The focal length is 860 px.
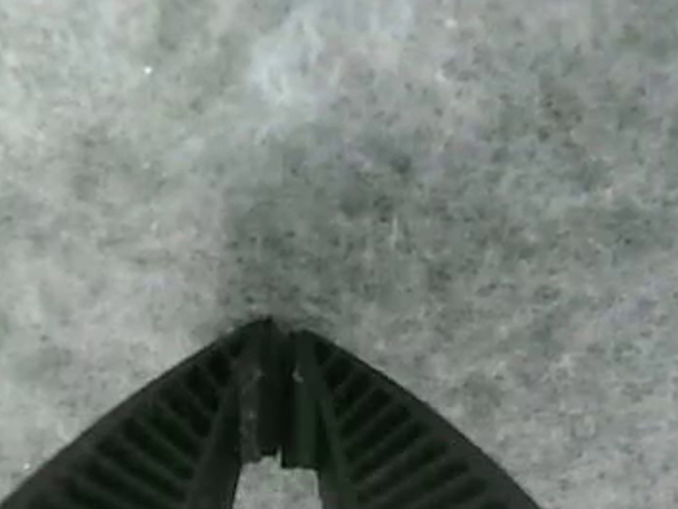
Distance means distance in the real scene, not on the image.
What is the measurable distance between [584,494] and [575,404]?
15 millimetres

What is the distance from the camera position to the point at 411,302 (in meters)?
0.119

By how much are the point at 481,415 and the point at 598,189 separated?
0.036 meters

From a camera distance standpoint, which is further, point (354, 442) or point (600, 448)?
point (600, 448)

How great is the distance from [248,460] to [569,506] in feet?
0.165

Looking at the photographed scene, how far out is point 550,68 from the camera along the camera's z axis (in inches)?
4.37

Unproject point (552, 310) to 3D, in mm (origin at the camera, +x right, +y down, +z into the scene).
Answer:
(30, 8, 121)

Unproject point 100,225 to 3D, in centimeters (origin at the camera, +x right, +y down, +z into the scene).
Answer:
(-3.1, -0.4, 11.4)

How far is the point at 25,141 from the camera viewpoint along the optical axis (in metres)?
0.111

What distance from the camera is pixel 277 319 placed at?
4.68 inches

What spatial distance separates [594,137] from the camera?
0.114 metres

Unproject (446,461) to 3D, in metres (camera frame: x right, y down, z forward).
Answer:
(0.012, 0.023, 0.097)

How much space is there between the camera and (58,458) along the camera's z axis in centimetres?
9.5

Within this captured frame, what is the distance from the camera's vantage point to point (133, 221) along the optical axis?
11.4 centimetres

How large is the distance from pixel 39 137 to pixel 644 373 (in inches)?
3.50

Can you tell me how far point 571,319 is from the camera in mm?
121

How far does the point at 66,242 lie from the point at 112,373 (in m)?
0.019

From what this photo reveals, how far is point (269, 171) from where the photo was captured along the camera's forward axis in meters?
0.113

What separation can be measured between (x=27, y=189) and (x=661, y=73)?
8.4 centimetres

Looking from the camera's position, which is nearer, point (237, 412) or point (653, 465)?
point (237, 412)

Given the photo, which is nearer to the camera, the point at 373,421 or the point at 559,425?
the point at 373,421
